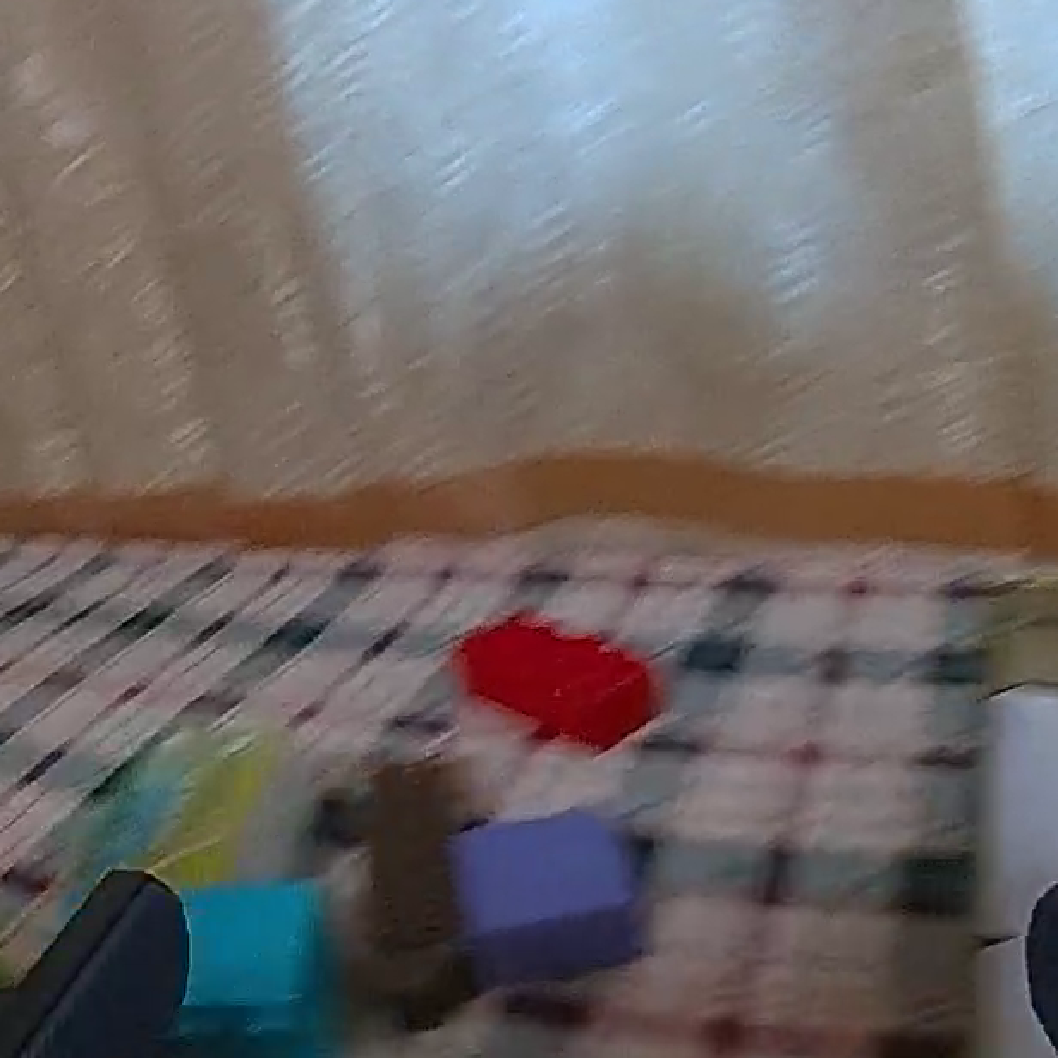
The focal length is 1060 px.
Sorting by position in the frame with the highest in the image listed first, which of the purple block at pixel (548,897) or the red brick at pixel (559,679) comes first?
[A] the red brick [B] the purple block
A
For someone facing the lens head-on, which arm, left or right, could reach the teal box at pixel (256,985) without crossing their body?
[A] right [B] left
A
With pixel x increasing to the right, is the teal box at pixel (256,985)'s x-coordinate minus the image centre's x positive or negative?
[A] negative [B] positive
A
